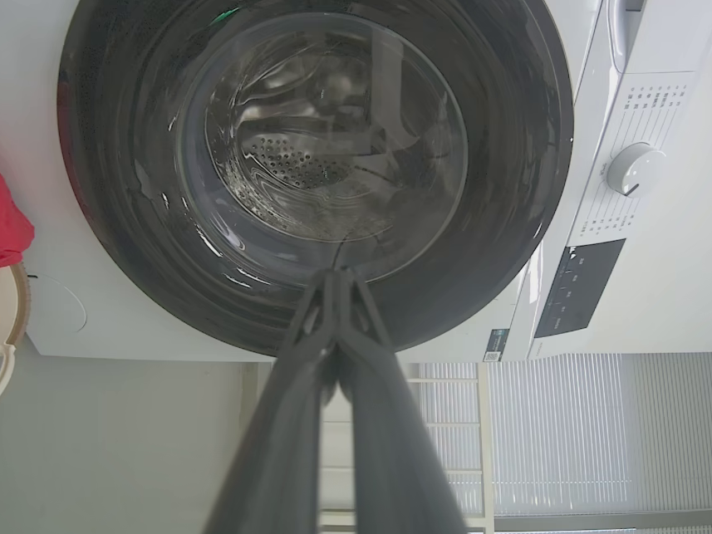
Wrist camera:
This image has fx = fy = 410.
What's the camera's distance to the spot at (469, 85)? 369 mm
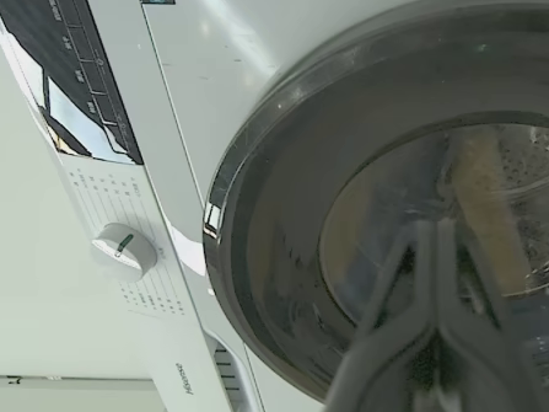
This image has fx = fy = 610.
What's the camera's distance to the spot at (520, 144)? 469 mm
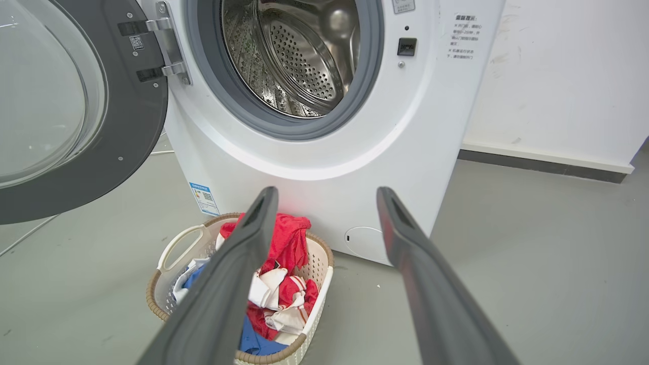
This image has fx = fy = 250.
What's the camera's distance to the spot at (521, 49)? 730 mm
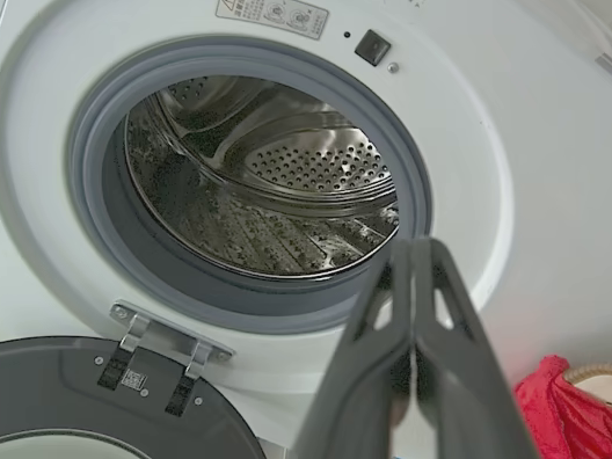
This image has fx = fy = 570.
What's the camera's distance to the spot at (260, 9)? 445 mm
